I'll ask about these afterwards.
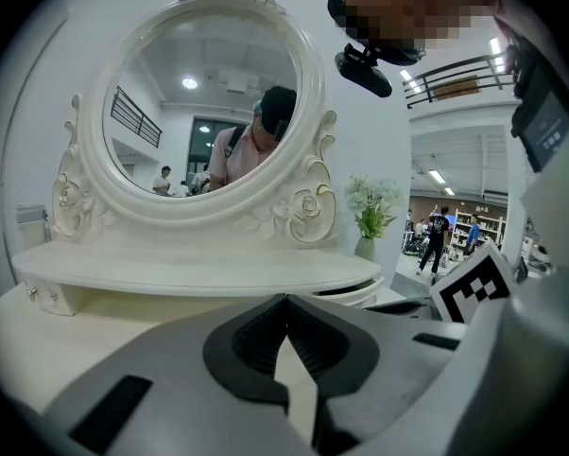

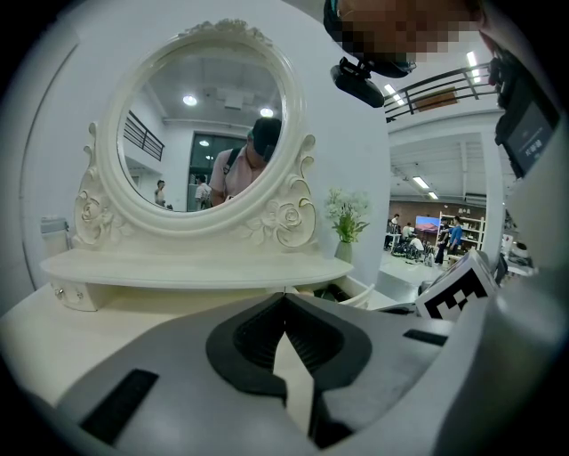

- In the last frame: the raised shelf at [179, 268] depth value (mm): 211
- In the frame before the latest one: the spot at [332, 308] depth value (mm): 80
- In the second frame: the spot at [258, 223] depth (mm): 316
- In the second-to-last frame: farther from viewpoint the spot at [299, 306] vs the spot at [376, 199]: spot at [376, 199]
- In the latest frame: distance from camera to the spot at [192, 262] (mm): 247
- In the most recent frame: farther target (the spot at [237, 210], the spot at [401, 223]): spot at [401, 223]
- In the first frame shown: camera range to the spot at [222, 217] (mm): 235
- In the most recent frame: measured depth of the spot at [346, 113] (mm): 418
